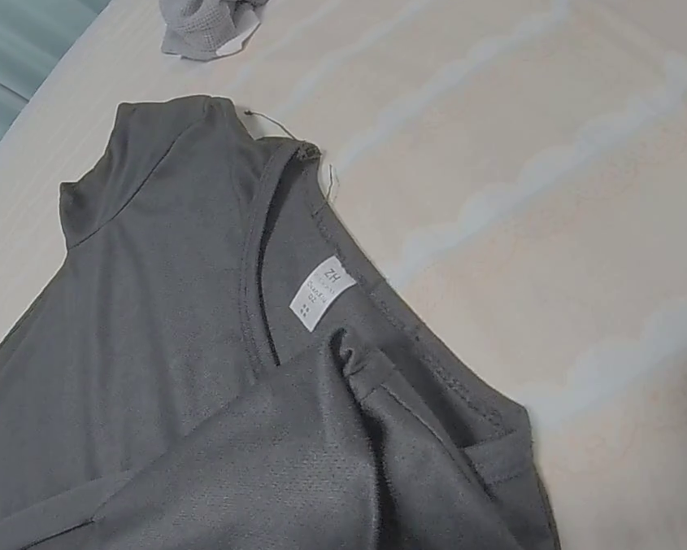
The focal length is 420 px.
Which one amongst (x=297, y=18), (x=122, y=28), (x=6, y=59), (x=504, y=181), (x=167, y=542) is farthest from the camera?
(x=6, y=59)

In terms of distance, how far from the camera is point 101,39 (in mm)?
762

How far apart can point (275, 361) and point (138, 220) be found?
0.188 meters

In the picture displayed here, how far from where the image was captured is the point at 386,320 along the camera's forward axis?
0.172 m

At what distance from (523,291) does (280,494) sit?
11.3 cm

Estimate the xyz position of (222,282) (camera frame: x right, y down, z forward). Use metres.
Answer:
(-0.065, 0.003, 0.226)

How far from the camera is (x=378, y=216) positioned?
7.97 inches

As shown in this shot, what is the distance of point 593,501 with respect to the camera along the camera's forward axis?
113mm

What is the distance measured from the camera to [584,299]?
0.477 ft

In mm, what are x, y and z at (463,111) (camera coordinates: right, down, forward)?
(58, -78, 209)

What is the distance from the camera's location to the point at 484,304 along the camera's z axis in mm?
160

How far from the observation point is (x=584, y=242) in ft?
0.508

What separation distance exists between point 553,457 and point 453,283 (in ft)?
0.238

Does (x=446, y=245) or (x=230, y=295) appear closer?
(x=446, y=245)

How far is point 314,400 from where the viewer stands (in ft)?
0.451

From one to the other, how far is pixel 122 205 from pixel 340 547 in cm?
31.1

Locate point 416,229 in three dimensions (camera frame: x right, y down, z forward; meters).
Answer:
(0.031, -0.020, 0.190)

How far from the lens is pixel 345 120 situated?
0.802 ft

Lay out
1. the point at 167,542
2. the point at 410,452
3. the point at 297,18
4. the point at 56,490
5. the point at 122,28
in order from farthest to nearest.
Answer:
the point at 122,28 → the point at 297,18 → the point at 56,490 → the point at 167,542 → the point at 410,452

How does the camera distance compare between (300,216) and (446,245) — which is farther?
(300,216)

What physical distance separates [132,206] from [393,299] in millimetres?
241

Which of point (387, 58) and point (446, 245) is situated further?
point (387, 58)

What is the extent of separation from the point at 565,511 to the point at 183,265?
0.228 m
